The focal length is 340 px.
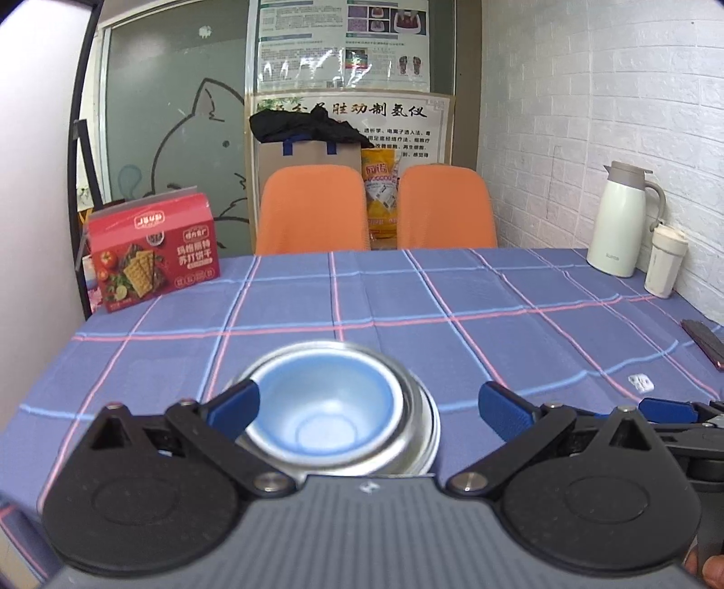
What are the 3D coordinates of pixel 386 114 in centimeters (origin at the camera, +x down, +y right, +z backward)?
(-84.6, 6.1, -137.4)

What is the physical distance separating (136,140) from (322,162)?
1014 mm

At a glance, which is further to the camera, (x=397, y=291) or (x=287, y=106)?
(x=287, y=106)

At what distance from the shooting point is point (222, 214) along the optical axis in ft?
4.949

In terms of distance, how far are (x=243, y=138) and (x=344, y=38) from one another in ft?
2.162

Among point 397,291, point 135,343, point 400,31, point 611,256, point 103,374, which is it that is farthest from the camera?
point 400,31

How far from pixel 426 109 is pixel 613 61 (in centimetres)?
93.9

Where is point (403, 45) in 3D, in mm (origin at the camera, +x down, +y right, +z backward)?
(-1169, 138, -1216)

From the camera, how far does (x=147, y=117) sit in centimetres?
119.9

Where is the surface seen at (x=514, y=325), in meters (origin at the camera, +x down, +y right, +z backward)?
(0.034, 0.198, -0.444)

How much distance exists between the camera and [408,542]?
0.140 ft

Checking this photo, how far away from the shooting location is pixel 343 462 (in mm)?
185

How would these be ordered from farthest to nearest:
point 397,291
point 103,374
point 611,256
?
1. point 611,256
2. point 397,291
3. point 103,374

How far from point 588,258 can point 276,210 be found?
92.4 centimetres

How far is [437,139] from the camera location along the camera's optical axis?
146.1 cm

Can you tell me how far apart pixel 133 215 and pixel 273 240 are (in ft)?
2.026

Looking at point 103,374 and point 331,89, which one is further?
point 331,89

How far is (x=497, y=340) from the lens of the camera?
1.349 ft

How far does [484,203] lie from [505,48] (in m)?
0.739

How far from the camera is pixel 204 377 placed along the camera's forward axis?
33.2 cm

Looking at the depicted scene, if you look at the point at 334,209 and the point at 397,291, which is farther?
the point at 334,209

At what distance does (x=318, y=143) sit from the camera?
1230 millimetres

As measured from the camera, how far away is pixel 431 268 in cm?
62.2
